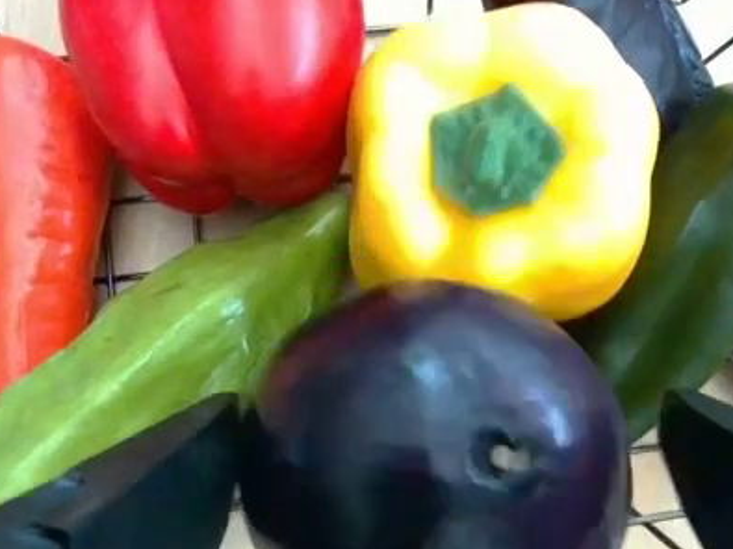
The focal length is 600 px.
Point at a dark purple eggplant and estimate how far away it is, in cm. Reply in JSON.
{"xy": [680, 82], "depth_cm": 14.6}
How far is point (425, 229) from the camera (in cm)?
12.5
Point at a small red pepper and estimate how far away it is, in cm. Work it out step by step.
Position in the image: (214, 73)
Edge pixels: (90, 102), (347, 102)
Apparent size = 347 − 90 = 257 px
Physical size ≈ 5.9 cm
Depth = focal length × physical size / apparent size = 600 × 5.9 / 257 = 13.8 cm
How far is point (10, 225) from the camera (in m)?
0.151
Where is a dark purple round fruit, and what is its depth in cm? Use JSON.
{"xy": [437, 473], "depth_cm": 7.7}
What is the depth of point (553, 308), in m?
0.127
